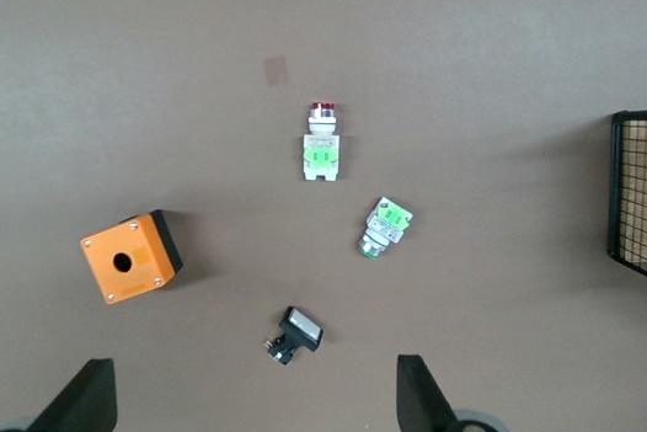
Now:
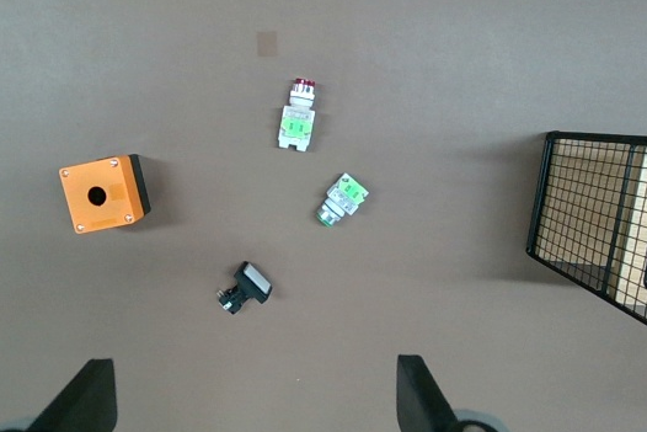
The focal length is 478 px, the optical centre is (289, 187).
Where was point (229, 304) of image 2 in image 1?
[279, 355]
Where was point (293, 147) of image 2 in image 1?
[321, 177]
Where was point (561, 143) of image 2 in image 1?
[632, 125]
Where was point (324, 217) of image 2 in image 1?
[366, 249]
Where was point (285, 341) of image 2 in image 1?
[347, 387]
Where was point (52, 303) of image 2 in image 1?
hidden
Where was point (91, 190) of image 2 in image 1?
[116, 257]
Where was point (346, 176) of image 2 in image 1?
[384, 201]
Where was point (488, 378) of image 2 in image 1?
[587, 404]
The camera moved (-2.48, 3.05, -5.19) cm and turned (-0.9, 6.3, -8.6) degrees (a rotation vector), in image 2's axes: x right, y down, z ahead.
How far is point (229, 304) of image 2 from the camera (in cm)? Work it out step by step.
Same point in image 1: (279, 355)
Lens distortion: small
Corrected for the turn = (279, 355) rotated by (0.9, -6.3, 8.6) degrees = (202, 341)
Parallax in y = 341 - 304 = 37 px
Pixels from centre = 341 - 187 = 154 px
Depth = (focal length × move down - pixels from centre × move ahead) / parallax = (478 × 3.05 - 154 × (-5.19)) / 37 = (1457.9 - (-799.26)) / 37 = 2257.16 / 37 = 61.0 cm
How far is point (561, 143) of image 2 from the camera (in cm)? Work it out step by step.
Same point in image 1: (632, 125)
Lens distortion: small
Corrected for the turn = (632, 125) rotated by (0.9, -6.3, 8.6) degrees = (564, 167)
Parallax in y = 167 - 143 = 24 px
Pixels from centre = 167 - 187 = -20 px
Depth = (focal length × move down - pixels from centre × move ahead) / parallax = (478 × 3.05 - (-20) × (-5.19)) / 24 = (1457.9 - 103.8) / 24 = 1354.1 / 24 = 56.4 cm
